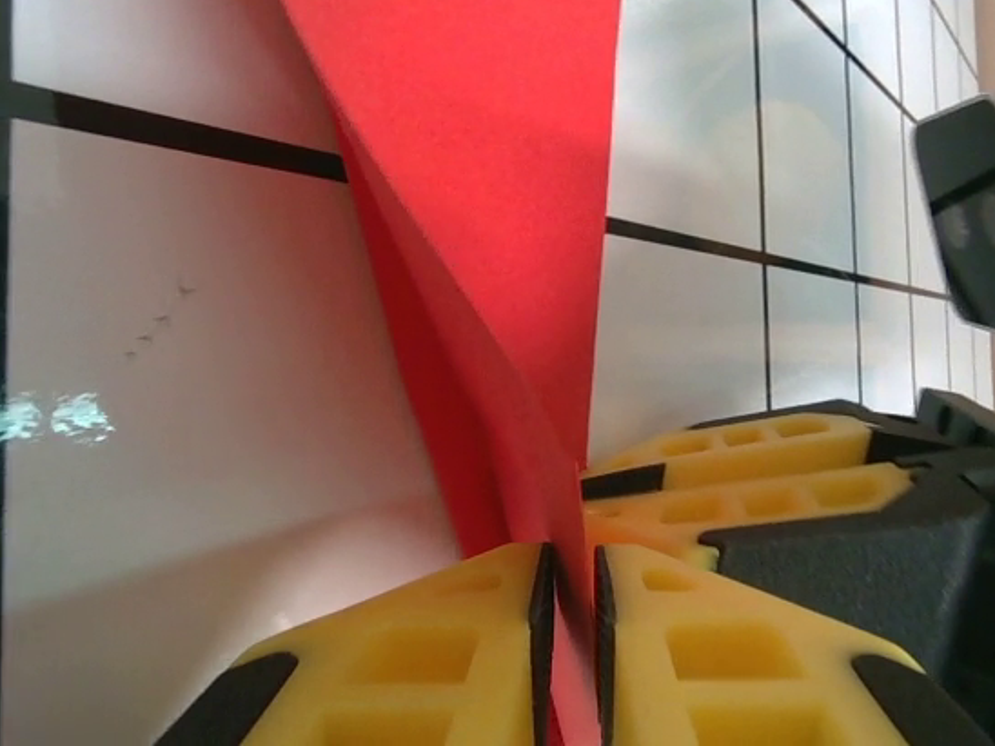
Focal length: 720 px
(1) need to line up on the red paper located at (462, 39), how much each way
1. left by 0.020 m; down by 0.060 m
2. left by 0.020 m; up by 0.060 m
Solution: 2
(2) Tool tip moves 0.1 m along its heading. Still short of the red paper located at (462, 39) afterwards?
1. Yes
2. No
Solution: 2
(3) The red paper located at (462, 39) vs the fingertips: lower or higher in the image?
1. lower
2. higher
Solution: 2
